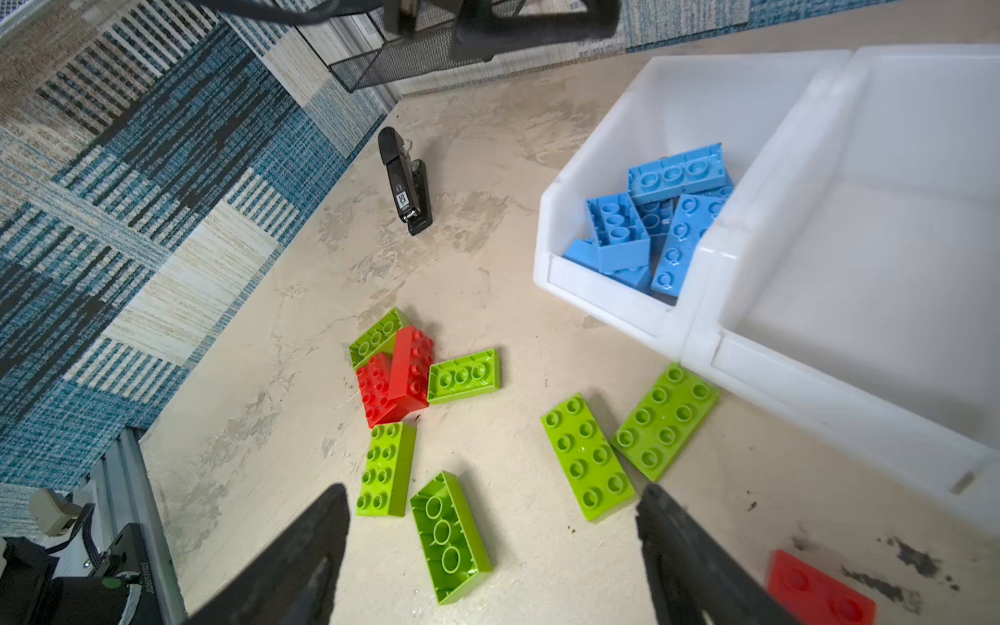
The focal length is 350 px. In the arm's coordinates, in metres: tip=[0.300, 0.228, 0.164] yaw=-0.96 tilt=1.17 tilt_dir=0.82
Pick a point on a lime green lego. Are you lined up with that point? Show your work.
Lime green lego: pixel (456, 556)
Where the gripper would land if it went straight down: (607, 552)
Error right in the image ≈ -0.092 m
Error up in the image ≈ 0.001 m
Image right, in the arm's axes = (cos(yaw), sin(yaw)) = (cos(-0.96), sin(-0.96)) = (0.574, -0.819)
Image up, in the arm's axes = (-sin(yaw), cos(yaw)) = (0.819, 0.574)
Move = error right * image right + error up * image up = -0.092 * (0.574, -0.819) + 0.001 * (0.819, 0.574) = (-0.052, 0.076) m
New position = tip + move = (0.300, 0.228) + (-0.052, 0.076) = (0.248, 0.304) m
Distance to move = sqrt((-0.052)^2 + 0.076^2) = 0.092 m
Lined up (within 0.02 m)? 0.092 >= 0.02, so no
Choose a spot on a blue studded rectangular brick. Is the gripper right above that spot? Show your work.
Blue studded rectangular brick: pixel (616, 226)
Where the gripper would land if it went straight down: (607, 552)
Error right in the image ≈ 0.054 m
Error up in the image ≈ 0.169 m
Image right, in the arm's axes = (cos(yaw), sin(yaw)) = (cos(-0.96), sin(-0.96)) = (0.574, -0.819)
Image up, in the arm's axes = (-sin(yaw), cos(yaw)) = (0.819, 0.574)
Move = error right * image right + error up * image up = 0.054 * (0.574, -0.819) + 0.169 * (0.819, 0.574) = (0.169, 0.053) m
New position = tip + move = (0.300, 0.228) + (0.169, 0.053) = (0.469, 0.281) m
Distance to move = sqrt(0.169^2 + 0.053^2) = 0.177 m
Lined up (within 0.02 m)? 0.177 >= 0.02, so no
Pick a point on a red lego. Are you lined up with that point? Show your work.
Red lego: pixel (821, 602)
Where the gripper would land if it went straight down: (607, 552)
Error right in the image ≈ 0.087 m
Error up in the image ≈ -0.021 m
Image right, in the arm's axes = (cos(yaw), sin(yaw)) = (cos(-0.96), sin(-0.96)) = (0.574, -0.819)
Image up, in the arm's axes = (-sin(yaw), cos(yaw)) = (0.819, 0.574)
Move = error right * image right + error up * image up = 0.087 * (0.574, -0.819) + (-0.021) * (0.819, 0.574) = (0.033, -0.083) m
New position = tip + move = (0.300, 0.228) + (0.033, -0.083) = (0.333, 0.145) m
Distance to move = sqrt(0.033^2 + (-0.083)^2) = 0.089 m
Lined up (within 0.02 m)? 0.089 >= 0.02, so no
